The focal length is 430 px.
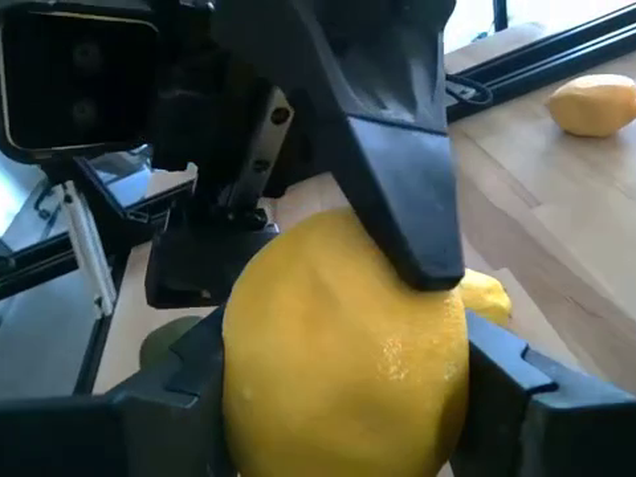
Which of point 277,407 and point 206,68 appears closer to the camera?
point 277,407

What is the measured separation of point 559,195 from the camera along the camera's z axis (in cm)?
35.8

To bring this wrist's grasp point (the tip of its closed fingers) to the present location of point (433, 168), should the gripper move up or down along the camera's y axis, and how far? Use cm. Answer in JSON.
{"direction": "up", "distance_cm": 3.3}

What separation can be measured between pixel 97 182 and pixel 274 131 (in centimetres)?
40.9

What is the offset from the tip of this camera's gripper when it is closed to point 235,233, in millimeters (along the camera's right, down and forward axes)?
(-38, -20, 48)

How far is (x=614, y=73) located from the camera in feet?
1.500

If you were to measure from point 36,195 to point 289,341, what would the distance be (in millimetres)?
3270

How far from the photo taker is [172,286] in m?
0.150

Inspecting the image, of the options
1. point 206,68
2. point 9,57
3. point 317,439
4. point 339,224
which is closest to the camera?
point 317,439

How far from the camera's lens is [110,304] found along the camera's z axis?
17.26 inches

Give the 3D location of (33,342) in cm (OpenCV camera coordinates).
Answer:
(-111.2, 40.7, 162.8)

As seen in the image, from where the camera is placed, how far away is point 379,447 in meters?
0.065

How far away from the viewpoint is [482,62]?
0.518 metres

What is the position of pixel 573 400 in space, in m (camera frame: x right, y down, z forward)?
(0.034, 0.022, 0.059)

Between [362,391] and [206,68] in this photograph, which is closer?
[362,391]

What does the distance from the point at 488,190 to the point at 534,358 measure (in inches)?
13.53

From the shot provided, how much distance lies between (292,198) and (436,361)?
16.53 inches

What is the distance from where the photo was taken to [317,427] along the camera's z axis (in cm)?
6.5

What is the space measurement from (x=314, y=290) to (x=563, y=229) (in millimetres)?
317

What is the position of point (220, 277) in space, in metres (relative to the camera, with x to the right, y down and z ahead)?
(-0.033, 0.013, 0.143)

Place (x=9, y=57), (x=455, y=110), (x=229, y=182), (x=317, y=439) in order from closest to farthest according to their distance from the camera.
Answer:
(x=317, y=439)
(x=9, y=57)
(x=229, y=182)
(x=455, y=110)

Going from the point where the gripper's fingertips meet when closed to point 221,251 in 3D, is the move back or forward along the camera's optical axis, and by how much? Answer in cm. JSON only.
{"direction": "forward", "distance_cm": 4.0}

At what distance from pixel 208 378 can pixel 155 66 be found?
0.107 metres

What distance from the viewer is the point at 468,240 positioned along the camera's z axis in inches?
13.94

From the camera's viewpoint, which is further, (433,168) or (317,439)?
(433,168)

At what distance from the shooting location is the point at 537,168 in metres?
0.390

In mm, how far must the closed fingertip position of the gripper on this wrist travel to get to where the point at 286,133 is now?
63
